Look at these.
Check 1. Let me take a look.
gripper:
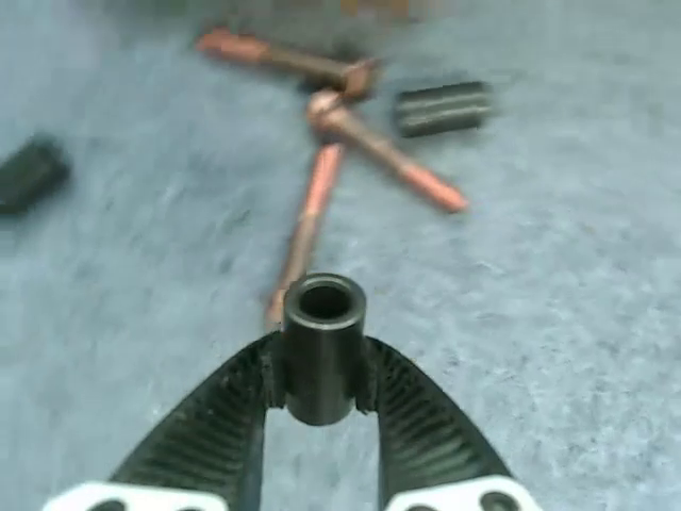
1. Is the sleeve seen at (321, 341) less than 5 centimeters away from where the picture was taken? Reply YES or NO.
NO
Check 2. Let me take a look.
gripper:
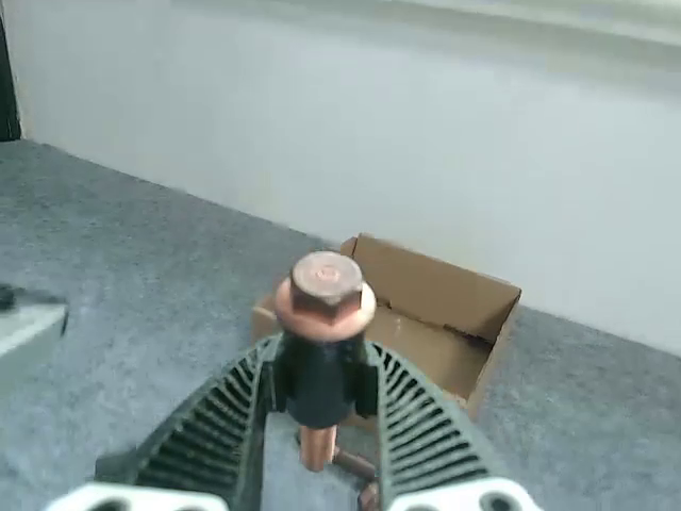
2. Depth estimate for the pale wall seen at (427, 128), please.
44.9 centimeters
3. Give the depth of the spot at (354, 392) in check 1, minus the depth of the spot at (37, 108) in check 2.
-53.9 centimeters
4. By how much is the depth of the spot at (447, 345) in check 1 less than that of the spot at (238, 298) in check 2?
21.2 centimeters
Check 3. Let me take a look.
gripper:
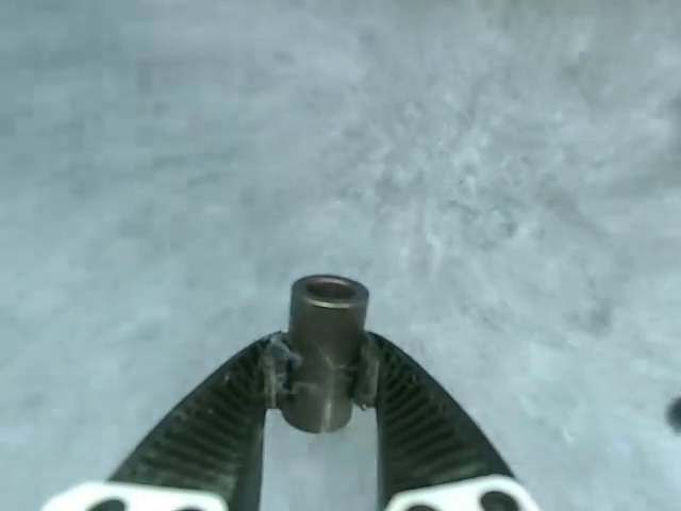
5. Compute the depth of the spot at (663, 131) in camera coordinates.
13.0 centimeters
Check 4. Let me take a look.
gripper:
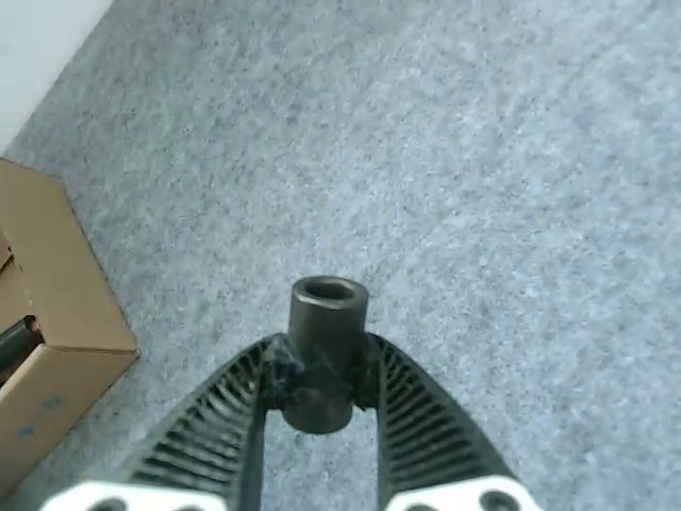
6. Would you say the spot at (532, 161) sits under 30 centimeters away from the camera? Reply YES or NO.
YES
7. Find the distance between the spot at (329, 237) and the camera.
22.1 centimeters
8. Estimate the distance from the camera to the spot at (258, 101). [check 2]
51.3 centimeters
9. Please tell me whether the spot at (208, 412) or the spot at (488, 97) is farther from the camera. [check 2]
the spot at (488, 97)
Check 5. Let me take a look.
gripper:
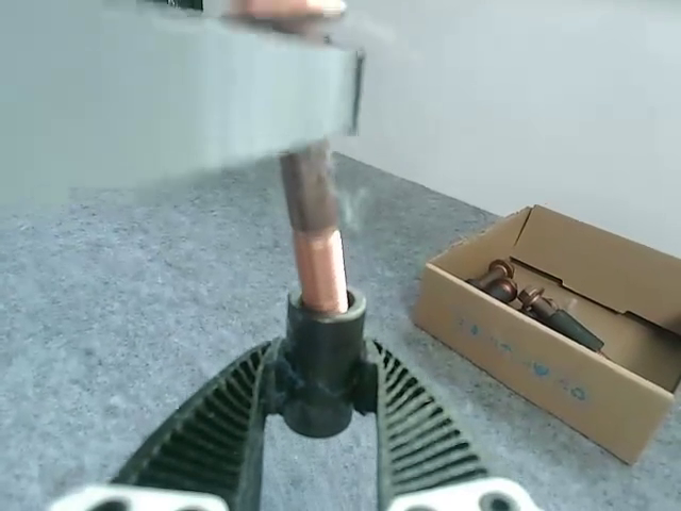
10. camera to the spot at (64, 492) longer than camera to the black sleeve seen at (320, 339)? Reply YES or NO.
YES
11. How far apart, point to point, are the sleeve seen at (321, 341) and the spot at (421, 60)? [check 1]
14.4 centimeters
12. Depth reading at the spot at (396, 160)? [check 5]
56.7 centimeters
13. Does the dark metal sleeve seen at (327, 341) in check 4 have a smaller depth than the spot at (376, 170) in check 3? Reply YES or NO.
YES
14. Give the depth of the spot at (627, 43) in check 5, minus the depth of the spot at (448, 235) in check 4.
18.6 centimeters
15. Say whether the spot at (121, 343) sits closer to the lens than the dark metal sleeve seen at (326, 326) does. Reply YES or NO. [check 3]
NO
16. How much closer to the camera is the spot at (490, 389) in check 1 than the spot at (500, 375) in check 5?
9.4 centimeters
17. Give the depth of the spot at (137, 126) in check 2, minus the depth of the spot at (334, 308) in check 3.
49.0 centimeters
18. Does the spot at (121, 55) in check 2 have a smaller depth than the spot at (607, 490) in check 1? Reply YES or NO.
NO
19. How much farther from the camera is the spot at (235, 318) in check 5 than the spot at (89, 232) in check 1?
11.9 centimeters
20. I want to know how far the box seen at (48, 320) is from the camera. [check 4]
22.2 centimeters
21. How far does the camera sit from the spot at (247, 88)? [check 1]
20.4 centimeters
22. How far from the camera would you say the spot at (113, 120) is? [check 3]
14.3 centimeters
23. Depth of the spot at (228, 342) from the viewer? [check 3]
16.7 centimeters
